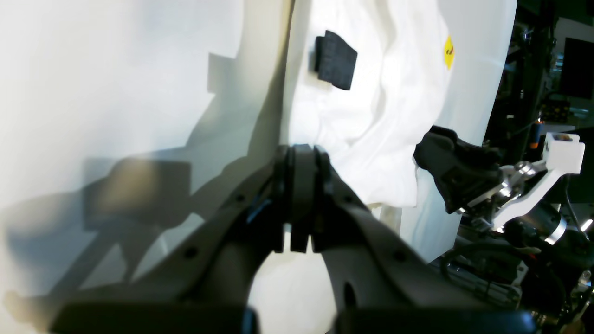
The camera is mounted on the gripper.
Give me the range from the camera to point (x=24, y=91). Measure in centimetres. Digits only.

9.6

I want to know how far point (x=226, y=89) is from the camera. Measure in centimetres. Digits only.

15.2

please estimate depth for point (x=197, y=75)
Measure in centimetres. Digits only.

13.9

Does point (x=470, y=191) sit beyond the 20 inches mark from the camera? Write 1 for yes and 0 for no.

0

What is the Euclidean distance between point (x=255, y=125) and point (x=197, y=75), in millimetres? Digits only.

47

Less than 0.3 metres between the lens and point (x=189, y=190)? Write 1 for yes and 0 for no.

1

